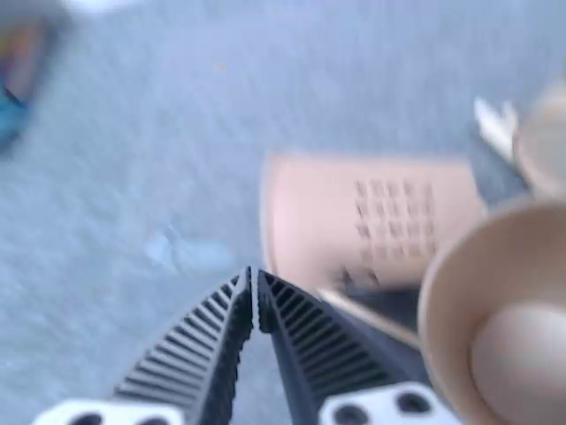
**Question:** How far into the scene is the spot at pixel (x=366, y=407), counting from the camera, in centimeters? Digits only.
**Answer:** 7.2

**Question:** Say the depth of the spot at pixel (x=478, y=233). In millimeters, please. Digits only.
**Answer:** 133

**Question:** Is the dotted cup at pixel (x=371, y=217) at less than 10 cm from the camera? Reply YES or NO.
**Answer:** NO

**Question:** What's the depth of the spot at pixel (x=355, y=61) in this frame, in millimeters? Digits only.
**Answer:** 303

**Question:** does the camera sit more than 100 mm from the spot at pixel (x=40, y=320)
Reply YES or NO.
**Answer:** YES

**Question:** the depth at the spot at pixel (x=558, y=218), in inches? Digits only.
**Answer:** 4.9

